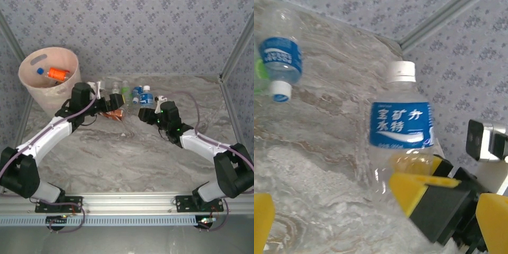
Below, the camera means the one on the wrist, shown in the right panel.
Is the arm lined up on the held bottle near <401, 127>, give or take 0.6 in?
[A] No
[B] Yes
[A] No
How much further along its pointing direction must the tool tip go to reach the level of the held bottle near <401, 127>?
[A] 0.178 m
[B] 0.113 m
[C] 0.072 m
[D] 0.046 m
[B] 0.113 m
